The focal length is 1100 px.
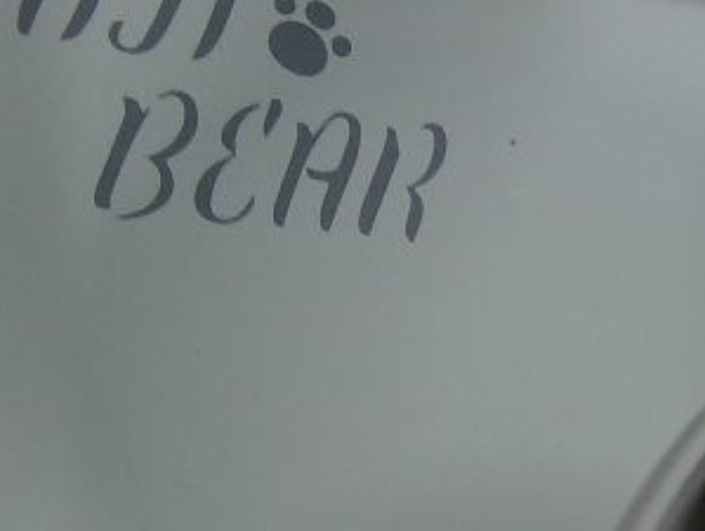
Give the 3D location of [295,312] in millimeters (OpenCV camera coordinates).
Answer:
(-13, 11, 263)

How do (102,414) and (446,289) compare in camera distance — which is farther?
(446,289)

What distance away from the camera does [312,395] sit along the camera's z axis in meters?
0.261

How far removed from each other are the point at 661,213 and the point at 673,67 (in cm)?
4.1

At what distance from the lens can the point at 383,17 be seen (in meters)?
0.280

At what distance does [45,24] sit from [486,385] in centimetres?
13.3

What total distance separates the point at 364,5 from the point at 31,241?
0.099 metres

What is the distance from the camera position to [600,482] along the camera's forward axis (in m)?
0.276

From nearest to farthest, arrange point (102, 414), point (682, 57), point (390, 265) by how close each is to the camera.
point (102, 414), point (390, 265), point (682, 57)

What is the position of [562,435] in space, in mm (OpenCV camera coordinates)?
(53, 43, 275)

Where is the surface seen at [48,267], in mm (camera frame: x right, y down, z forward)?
(-67, 1, 251)

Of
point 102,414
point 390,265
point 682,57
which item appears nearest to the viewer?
point 102,414

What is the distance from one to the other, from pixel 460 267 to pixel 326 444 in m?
0.056

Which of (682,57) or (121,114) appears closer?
(121,114)

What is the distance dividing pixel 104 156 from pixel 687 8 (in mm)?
163

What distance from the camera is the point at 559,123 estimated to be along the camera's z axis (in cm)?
28.8

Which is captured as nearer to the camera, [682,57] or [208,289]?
[208,289]

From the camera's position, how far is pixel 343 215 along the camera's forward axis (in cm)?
26.9

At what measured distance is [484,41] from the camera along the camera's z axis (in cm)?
28.6

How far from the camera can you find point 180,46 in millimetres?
266

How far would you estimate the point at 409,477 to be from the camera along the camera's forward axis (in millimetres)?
263

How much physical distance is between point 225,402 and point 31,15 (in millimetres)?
98

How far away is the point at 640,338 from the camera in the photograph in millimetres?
285
